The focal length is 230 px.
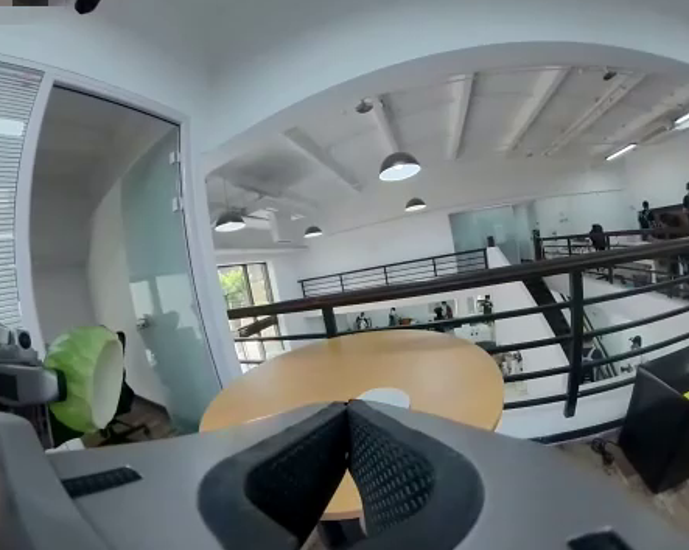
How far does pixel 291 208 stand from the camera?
6.169 meters

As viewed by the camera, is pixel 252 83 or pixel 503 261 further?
pixel 503 261

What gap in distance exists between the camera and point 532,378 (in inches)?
38.16

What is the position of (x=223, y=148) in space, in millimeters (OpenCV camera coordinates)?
(-898, -938, 1523)

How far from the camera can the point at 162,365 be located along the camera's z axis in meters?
1.518

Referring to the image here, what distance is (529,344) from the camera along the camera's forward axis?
0.976m

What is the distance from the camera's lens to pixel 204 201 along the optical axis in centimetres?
147.4

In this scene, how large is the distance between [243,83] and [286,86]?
437 millimetres

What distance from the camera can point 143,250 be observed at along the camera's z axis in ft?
4.807

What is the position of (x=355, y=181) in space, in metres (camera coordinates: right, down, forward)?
(0.285, -2.566, 6.157)

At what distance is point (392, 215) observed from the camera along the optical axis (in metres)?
6.689

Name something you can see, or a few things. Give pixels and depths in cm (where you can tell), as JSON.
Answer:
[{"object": "dish", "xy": [388, 396], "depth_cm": 58.8}, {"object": "cabbage", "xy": [89, 376]}]

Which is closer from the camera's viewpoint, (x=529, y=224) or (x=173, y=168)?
(x=173, y=168)

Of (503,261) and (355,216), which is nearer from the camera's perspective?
(503,261)

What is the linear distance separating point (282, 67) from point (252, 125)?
17.54 inches

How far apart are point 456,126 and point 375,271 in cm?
431.4

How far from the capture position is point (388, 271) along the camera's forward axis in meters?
6.867

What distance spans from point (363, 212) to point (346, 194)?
2.484 feet
